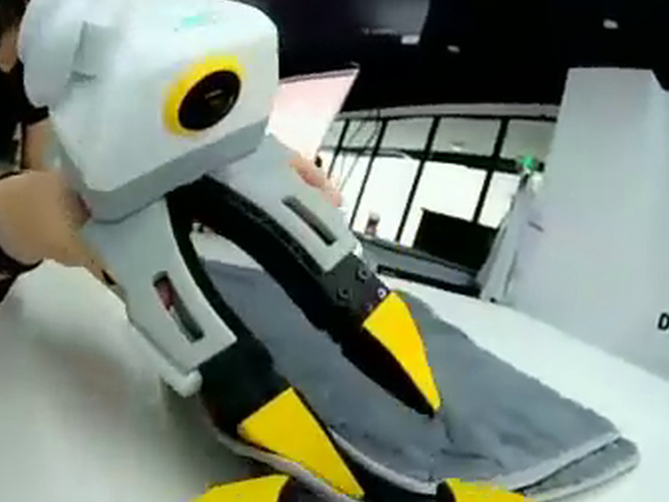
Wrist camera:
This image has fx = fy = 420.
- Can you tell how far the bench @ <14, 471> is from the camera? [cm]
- 9.7 cm
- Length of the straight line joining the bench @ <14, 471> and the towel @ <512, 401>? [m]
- 0.308 m
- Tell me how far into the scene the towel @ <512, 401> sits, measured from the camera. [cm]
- 28.2 cm
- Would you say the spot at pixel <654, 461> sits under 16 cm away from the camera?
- no
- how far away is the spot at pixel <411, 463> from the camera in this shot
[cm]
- 15.6 cm
